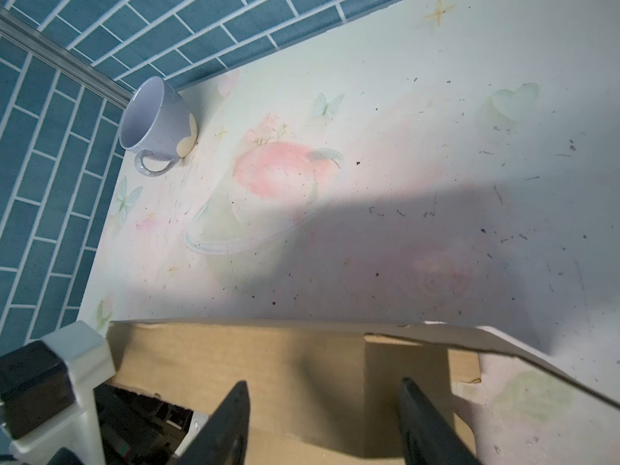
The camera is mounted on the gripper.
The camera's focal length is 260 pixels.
### Say the depth of the point at column 314, row 311. I need it in inches. No need to be exact.
11 in

### Which of these is closer to the viewer: the point at column 275, row 414 or the point at column 420, row 304?
The point at column 275, row 414

### Roughly how far is the point at column 578, row 107 from the point at column 275, row 414 in the actual scene? I need it in inches. No need to be exact.
12 in

### quick q: the point at column 502, row 92 under 7 in from the cam? Answer yes or no.
No

### What distance separates the point at column 19, row 121 from the camera? I need it in inches. No need to be exact.
21 in

### What distance separates the point at column 479, row 151 from the camera? I need it in inches. No need to be exact.
9 in

### Estimate the distance from the camera to the point at column 578, row 107. I need it in inches. No need to be exact.
8 in

### Checking: how far is the point at column 314, row 311 from the point at column 420, row 304? I need it in inches. No need to be exact.
4 in

